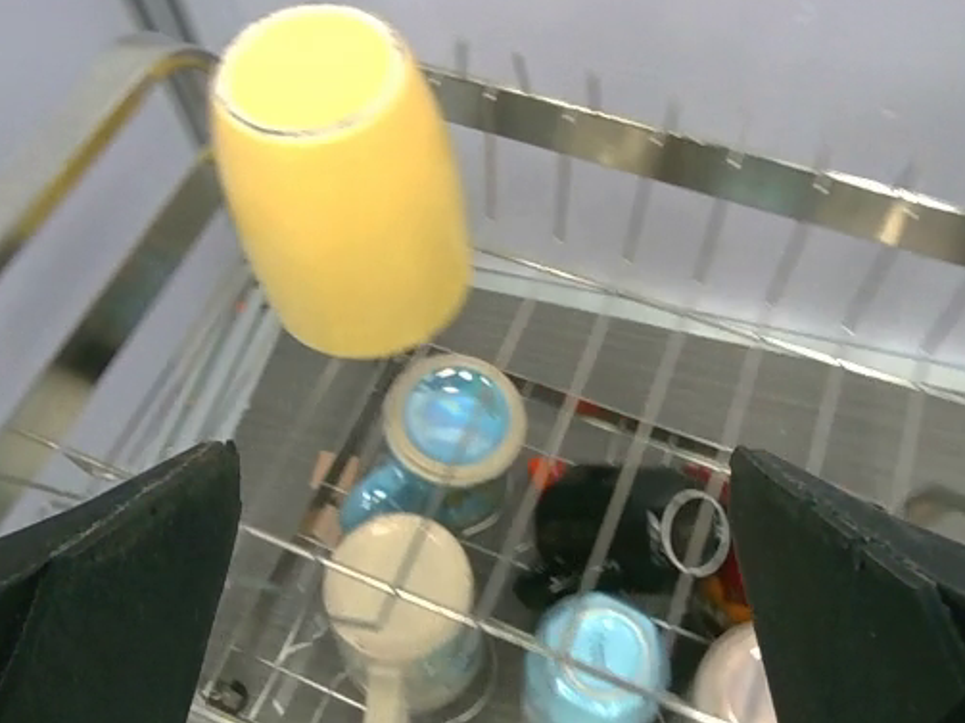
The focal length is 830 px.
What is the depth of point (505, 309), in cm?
72.5
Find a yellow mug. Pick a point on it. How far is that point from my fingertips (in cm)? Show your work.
Where the fingertips would meet: pixel (483, 463), depth ≈ 14.9 cm
Yellow mug: pixel (336, 162), depth ≈ 23.7 cm
Ahead = object depth - fingertip depth = 23.7 - 14.9 = 8.8 cm
Right of the fingertips ≈ -4.3 cm
Down from the fingertips ≈ -7.5 cm
Distance = √(ahead² + right² + down²) = √(8.8² + (-4.3)² + (-7.5)²) = 12.3 cm
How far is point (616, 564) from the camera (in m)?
0.485
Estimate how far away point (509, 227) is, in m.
0.702
